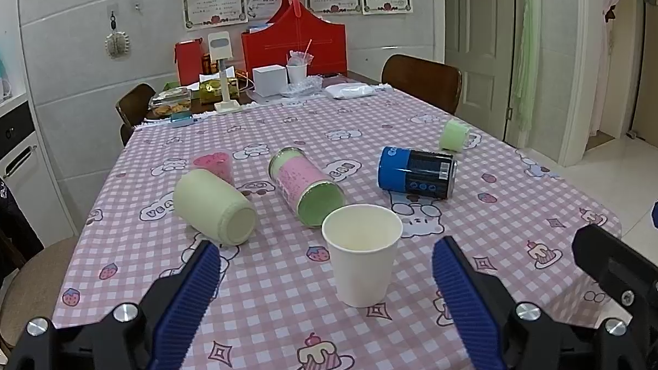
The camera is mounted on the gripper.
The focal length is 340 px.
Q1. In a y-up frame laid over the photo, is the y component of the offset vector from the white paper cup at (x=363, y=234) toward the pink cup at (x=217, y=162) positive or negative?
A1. Positive.

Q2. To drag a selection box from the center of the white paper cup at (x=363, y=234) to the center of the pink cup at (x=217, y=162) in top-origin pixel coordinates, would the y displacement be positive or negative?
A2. Negative.

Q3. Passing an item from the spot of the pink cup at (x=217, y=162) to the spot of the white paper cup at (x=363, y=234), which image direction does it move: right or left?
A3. Right.

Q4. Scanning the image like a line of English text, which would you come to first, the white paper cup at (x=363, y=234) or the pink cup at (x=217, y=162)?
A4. The pink cup.

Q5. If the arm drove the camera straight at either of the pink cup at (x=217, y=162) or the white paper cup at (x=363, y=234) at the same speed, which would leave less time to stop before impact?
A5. The white paper cup.

